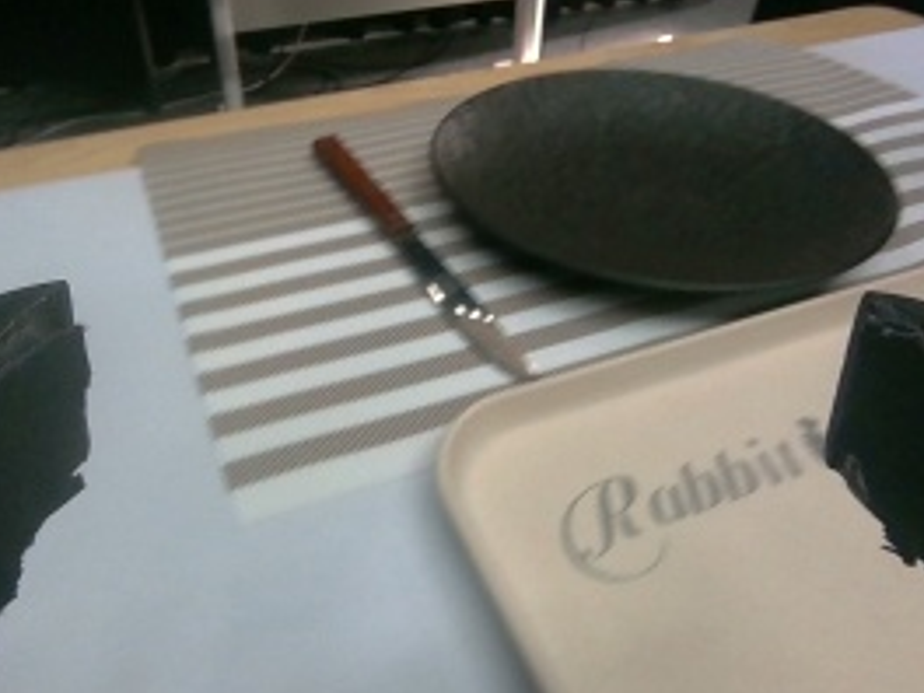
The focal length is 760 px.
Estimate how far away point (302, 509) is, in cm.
23.2
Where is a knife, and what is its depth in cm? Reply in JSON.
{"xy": [463, 313], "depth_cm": 30.0}
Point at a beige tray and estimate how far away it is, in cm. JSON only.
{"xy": [698, 582], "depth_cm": 20.7}
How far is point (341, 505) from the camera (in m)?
0.233
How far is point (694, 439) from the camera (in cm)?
24.7
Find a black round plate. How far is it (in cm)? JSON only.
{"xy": [659, 180], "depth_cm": 36.9}
